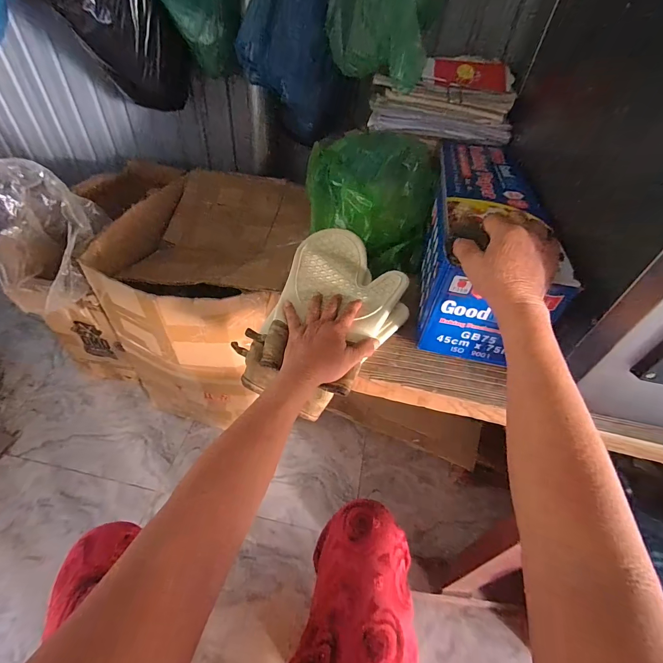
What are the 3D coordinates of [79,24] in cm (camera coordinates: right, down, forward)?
(-54.6, -66.4, 71.4)

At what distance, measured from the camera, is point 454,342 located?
0.461 meters

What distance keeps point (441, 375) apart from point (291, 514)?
61.7 centimetres

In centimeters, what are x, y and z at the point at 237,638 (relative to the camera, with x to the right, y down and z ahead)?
(-19.4, 62.8, 68.8)

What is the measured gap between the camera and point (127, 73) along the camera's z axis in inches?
32.42

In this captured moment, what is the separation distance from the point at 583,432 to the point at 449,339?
0.686ft

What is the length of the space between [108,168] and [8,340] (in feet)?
2.305

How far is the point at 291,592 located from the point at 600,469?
2.464 feet

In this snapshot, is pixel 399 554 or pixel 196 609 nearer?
pixel 196 609

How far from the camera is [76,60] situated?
1.023 m

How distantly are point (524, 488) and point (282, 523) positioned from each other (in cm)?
72.1

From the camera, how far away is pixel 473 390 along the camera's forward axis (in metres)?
0.452

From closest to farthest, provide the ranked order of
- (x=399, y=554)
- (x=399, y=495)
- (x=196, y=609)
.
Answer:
(x=196, y=609) < (x=399, y=554) < (x=399, y=495)

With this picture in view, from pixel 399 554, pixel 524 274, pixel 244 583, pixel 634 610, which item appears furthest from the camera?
pixel 244 583

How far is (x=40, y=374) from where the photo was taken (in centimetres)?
106.4

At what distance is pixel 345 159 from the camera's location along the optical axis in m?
0.644

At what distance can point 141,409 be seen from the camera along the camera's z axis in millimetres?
1008

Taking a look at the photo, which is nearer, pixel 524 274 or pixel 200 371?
pixel 524 274

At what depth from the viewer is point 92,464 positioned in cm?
92.3

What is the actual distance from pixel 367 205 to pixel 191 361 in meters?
0.485

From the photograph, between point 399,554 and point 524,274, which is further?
point 399,554

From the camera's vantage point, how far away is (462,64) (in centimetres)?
78.9

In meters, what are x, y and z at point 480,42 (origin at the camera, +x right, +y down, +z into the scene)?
(0.359, -0.700, 0.826)
